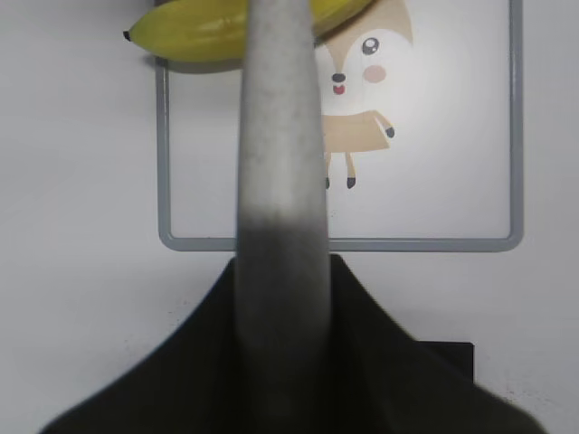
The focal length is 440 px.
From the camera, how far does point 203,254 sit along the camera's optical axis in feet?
0.948

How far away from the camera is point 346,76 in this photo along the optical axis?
0.274 meters

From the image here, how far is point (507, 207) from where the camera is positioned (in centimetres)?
26.9

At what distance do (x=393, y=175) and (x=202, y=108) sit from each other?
12.7 centimetres

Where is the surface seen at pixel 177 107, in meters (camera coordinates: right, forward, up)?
(-0.072, 0.283, 0.059)

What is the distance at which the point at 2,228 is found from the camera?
0.298 m

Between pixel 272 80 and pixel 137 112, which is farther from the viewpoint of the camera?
pixel 137 112

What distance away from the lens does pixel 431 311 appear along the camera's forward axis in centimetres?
27.8

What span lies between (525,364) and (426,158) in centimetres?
14.1

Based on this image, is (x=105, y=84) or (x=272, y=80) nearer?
(x=272, y=80)

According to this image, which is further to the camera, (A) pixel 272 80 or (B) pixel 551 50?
(B) pixel 551 50

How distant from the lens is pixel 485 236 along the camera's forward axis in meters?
0.271

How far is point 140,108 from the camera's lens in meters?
0.288

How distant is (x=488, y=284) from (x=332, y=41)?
0.178 m

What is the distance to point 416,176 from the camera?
273 mm

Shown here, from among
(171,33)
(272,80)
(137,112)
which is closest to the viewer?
(272,80)

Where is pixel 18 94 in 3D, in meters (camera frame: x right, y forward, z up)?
(-0.179, 0.293, 0.070)

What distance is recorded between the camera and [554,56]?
26.5 centimetres

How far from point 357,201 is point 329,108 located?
60 millimetres

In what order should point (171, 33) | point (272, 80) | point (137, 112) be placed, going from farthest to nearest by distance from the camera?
point (137, 112) → point (171, 33) → point (272, 80)

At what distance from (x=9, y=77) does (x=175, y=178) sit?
12.9 centimetres

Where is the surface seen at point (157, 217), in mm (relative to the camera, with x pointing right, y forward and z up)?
(-87, 290, -11)

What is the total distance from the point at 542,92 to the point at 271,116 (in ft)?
0.782
